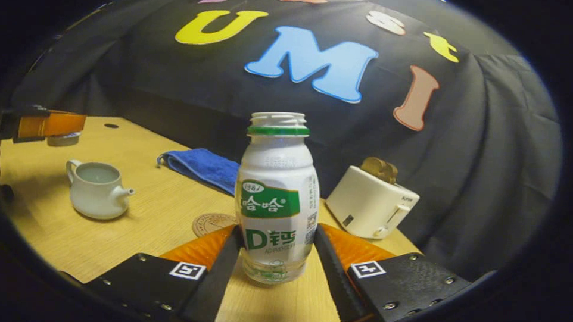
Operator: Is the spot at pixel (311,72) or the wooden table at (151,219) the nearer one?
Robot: wooden table at (151,219)
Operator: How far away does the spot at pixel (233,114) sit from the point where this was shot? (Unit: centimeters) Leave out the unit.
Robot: 53.1
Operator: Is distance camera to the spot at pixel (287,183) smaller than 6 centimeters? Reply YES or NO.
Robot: NO.
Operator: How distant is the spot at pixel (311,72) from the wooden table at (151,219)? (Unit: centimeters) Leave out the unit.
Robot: 55.9
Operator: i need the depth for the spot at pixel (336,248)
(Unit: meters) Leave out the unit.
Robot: 0.102
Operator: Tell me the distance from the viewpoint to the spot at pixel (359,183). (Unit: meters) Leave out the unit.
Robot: 0.402
